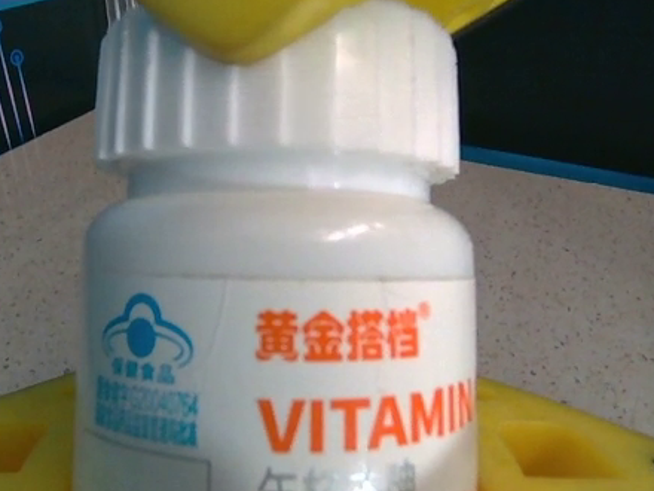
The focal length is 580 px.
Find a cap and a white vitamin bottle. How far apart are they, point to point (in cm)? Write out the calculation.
Cap: at (278, 110), depth ≈ 4.9 cm
White vitamin bottle: at (278, 423), depth ≈ 4.6 cm
Gap in the image plane ≈ 2.5 cm
Depth gap = 4.9 − 4.6 = 0.3 cm
Distance = √(gap in the image plane² + depth gap²) = √(2.5² + 0.3²) = 2.5 cm
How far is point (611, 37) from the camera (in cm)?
53.1
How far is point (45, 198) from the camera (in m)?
0.534
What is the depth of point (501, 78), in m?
0.592
